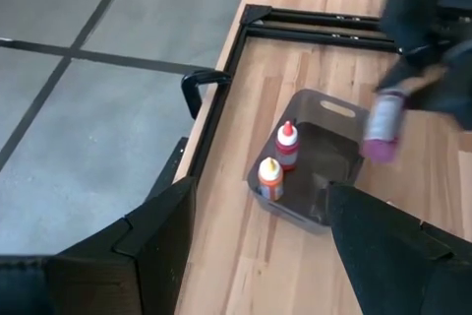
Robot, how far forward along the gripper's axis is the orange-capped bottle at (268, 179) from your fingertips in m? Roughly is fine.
Approximately 0.31 m.
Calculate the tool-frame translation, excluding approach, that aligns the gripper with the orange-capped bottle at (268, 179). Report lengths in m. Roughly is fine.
Right 0.03 m, down 0.15 m.
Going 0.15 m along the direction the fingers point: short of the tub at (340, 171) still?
Yes.
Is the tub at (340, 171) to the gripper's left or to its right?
Right.
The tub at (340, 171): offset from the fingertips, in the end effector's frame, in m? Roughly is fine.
Right 0.16 m, down 0.17 m, forward 0.38 m.
